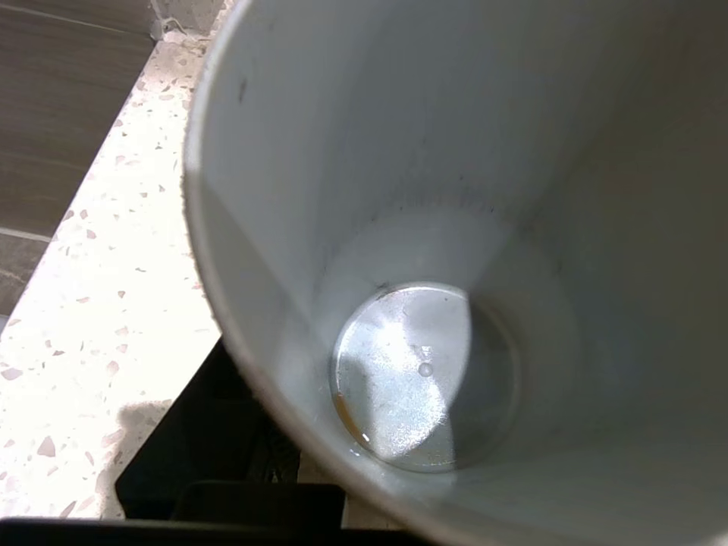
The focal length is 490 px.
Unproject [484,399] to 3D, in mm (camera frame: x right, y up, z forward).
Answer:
(35, -36, 139)

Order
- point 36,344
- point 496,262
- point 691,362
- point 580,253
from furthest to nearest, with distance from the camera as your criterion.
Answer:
point 36,344 → point 496,262 → point 580,253 → point 691,362

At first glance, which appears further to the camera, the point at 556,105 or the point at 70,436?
the point at 70,436

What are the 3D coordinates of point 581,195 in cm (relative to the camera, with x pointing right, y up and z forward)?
(4.5, 1.6, 9.9)

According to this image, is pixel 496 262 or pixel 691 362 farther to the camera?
pixel 496 262

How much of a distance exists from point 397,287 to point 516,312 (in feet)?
0.116

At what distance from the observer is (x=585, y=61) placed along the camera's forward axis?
7.9 centimetres

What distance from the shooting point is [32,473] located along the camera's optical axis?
0.468 feet

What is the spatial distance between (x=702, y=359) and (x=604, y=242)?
0.033 m

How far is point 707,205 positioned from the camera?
0.238ft

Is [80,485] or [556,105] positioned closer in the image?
[556,105]

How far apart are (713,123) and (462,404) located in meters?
0.096

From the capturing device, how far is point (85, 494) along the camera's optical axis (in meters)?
0.141

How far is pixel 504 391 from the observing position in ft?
0.454

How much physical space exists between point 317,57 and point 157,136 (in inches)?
5.25

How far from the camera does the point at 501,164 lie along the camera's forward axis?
0.349ft

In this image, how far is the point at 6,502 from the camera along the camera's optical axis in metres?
0.140

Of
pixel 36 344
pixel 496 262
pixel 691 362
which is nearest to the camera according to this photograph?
pixel 691 362

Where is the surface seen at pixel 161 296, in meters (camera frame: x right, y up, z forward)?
(-0.064, -0.007, 0.163)

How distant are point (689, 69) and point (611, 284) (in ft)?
0.142

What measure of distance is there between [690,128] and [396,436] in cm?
10.0

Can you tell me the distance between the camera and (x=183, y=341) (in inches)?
6.19

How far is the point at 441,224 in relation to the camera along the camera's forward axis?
12.8 centimetres
